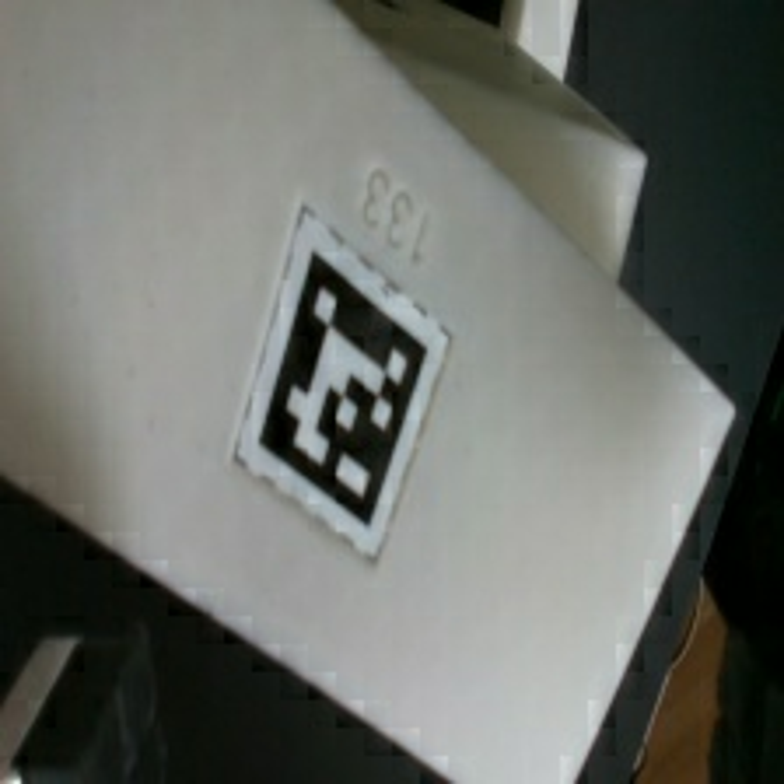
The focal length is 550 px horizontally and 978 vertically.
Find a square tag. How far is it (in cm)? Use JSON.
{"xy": [348, 365], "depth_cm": 8.7}
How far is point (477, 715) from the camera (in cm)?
10.3
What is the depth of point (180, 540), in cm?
9.0
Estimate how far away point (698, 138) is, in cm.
26.1
